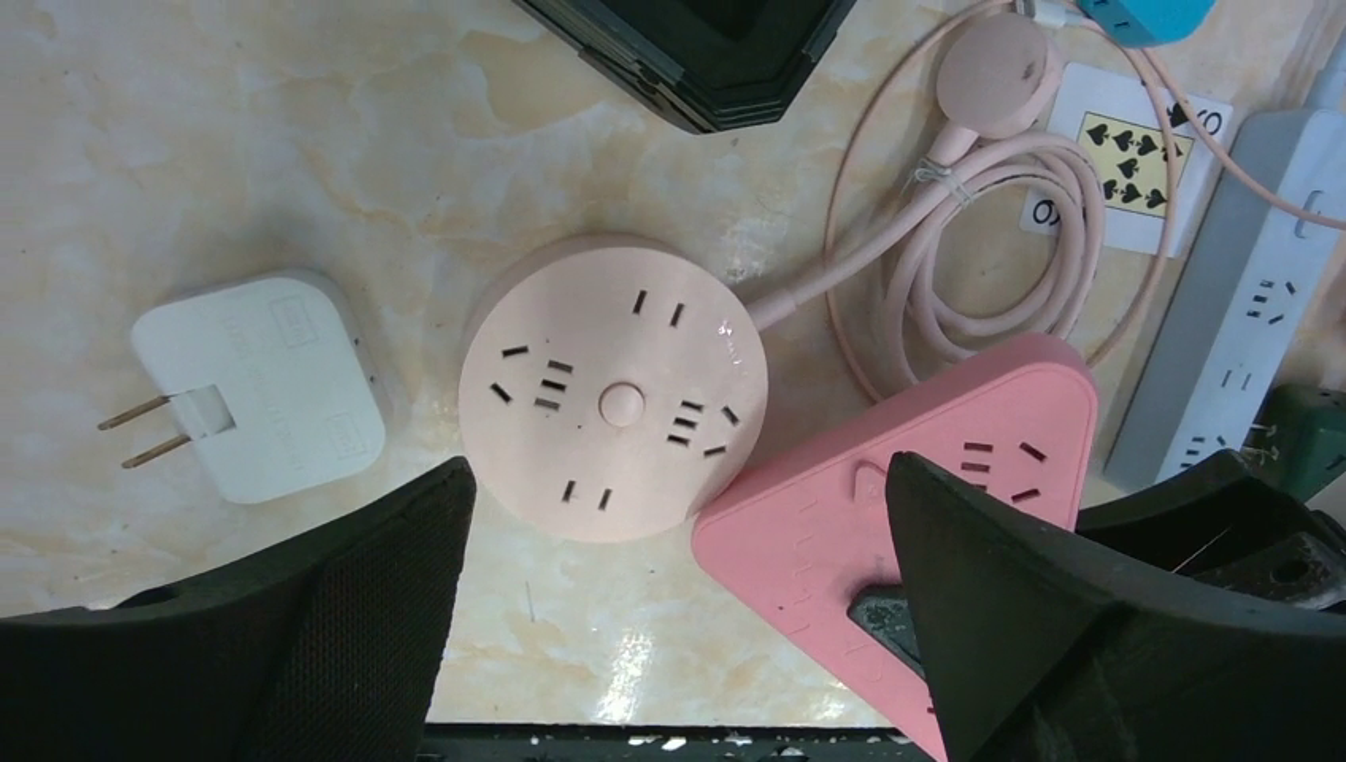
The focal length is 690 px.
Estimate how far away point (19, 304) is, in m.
0.190
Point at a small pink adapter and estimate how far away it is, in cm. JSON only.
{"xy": [792, 540], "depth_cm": 20.9}
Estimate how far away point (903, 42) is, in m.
0.234
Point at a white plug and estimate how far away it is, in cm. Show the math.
Pixel: (254, 357)
Edge pixels: (206, 293), (268, 499)
Size in the image = √((268 − 206)² + (499 − 293)²) = 215 px
Real size ≈ 6.4 cm
Distance = focal length × real size / size in the image = 690 × 6.4 / 215 = 20.5 cm
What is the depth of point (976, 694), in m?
0.104
